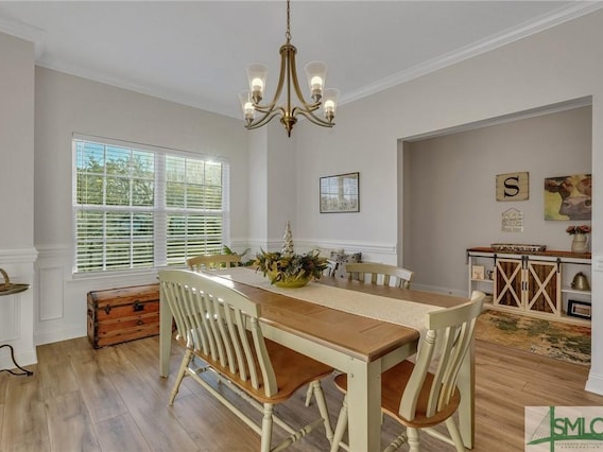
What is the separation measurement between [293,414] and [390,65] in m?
3.24

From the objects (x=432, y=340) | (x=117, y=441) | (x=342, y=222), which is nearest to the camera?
(x=432, y=340)

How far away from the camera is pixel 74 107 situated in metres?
3.27

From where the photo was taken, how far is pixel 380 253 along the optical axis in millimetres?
3809

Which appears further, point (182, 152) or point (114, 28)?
point (182, 152)

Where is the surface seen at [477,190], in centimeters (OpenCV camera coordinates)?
(267, -54, 496)

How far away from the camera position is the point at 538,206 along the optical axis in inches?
175

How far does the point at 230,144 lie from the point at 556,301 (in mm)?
4652

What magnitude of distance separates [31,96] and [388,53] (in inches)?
125

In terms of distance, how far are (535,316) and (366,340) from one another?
400 cm

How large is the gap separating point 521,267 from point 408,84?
111 inches

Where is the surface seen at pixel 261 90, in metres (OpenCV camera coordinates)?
(-0.25, -0.84, 1.98)

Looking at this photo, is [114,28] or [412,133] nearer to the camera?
[114,28]

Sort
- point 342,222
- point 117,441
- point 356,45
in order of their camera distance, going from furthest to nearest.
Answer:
point 342,222, point 356,45, point 117,441

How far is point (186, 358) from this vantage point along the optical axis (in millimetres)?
2129

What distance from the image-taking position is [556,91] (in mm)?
2568

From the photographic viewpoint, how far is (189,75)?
3442mm

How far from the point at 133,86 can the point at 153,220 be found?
154 cm

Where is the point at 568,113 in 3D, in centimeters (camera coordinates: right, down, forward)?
(344, -146, 423)

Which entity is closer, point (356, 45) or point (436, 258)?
point (356, 45)

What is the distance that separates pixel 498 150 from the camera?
15.7 ft

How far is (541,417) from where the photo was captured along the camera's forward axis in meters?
2.03

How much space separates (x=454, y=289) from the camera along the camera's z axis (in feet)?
16.9
